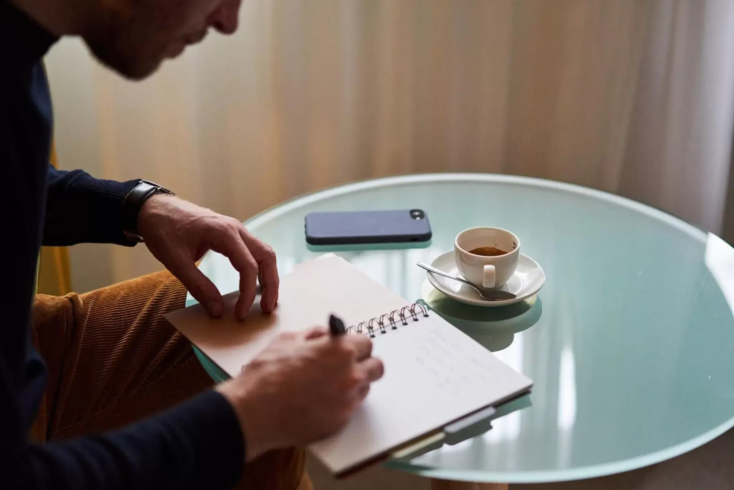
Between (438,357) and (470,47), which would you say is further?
(470,47)

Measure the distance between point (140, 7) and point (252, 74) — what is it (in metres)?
0.93

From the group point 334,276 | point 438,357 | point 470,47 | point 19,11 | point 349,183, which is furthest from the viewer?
point 470,47

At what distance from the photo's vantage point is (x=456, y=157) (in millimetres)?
1653

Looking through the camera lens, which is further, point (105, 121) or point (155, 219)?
point (105, 121)

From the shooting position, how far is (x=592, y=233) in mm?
1155

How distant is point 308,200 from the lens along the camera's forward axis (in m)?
1.25

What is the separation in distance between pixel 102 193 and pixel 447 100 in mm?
803

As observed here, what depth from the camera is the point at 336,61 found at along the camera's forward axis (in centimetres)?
157

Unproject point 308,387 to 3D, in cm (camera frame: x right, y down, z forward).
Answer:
(-5, 13, 70)

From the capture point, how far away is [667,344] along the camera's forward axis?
2.94ft

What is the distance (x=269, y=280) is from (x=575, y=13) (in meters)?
0.90

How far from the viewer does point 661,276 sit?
1039mm

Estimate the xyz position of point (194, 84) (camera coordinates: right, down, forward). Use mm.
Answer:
(-361, -335, 1591)

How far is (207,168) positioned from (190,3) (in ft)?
3.28

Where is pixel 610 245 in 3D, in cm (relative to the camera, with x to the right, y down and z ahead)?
(36, 0, 112)

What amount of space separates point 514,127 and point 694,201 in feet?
1.30

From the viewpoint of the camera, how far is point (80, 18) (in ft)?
2.23

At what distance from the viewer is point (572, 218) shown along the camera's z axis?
1.20m

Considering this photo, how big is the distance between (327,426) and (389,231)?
0.48m

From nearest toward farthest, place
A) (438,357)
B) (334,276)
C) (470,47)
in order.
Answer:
(438,357)
(334,276)
(470,47)

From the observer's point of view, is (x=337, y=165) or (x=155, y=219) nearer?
(x=155, y=219)

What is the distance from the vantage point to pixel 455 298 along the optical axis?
0.93m
